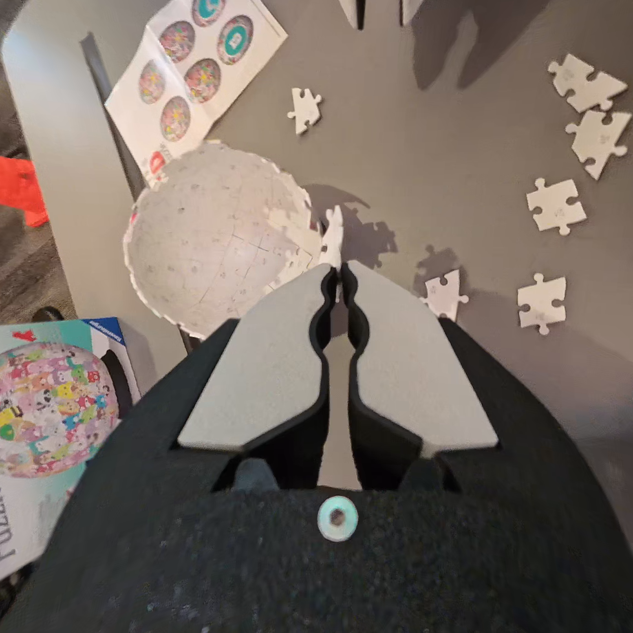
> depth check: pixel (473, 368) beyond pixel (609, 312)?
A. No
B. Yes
A. No
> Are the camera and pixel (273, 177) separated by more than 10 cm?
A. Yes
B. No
A. Yes
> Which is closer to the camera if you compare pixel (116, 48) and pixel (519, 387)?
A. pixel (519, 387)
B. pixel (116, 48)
A. pixel (519, 387)
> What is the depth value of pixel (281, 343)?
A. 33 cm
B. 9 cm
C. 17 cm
B. 9 cm
